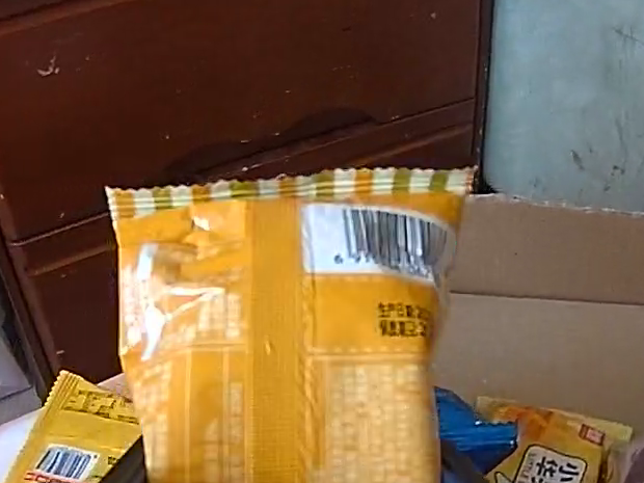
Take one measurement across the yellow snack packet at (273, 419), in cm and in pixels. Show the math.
Real span ≈ 5.2 cm
Edges: (142, 422), (435, 416)
Span in pixels = √((435 − 142)² + (422 − 416)²) = 293 px
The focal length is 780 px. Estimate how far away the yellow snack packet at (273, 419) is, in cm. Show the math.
Distance = focal length × real span ÷ span in pixels = 780 × 5.2 ÷ 293 = 13.8 cm
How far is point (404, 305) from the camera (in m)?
0.140
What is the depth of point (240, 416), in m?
0.132
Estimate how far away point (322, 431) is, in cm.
13.0
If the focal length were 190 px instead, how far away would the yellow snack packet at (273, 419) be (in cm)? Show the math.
Distance = focal length × real span ÷ span in pixels = 190 × 5.2 ÷ 293 = 3.4 cm
